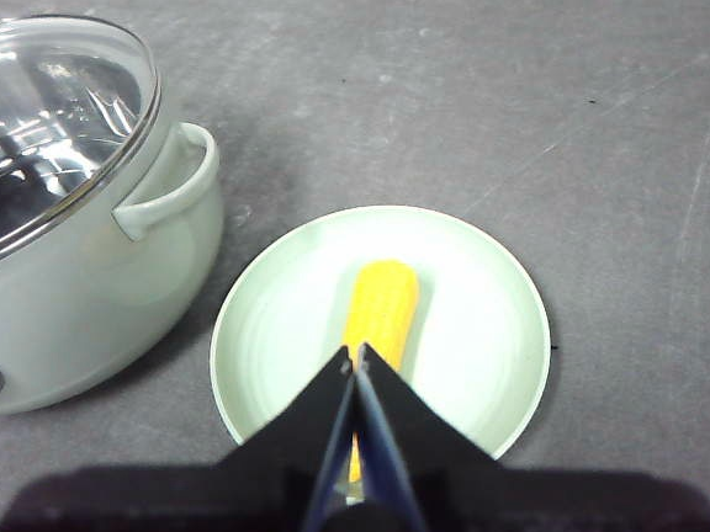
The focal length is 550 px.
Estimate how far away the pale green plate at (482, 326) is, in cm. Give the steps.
Actual span: about 20.0 cm
Edges: (216, 319), (550, 337)
Span in pixels = sqrt((550 - 216)^2 + (337 - 319)^2) = 334 px
Distance from the camera = focal length * actual span / span in pixels = 550 * 20.0 / 334 = 32.9 cm
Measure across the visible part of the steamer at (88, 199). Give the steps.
Actual span: about 24.5 cm
Edges: (88, 17), (88, 388)
Span in pixels = 388 - 17 = 371 px
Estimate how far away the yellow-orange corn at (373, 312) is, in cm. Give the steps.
Actual span: about 3.7 cm
Edges: (350, 307), (410, 320)
Span in pixels = sqrt((410 - 350)^2 + (320 - 307)^2) = 61 px
Distance from the camera = focal length * actual span / span in pixels = 550 * 3.7 / 61 = 33.4 cm
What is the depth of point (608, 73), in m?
0.498
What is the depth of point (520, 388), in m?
0.314
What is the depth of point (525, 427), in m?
0.313
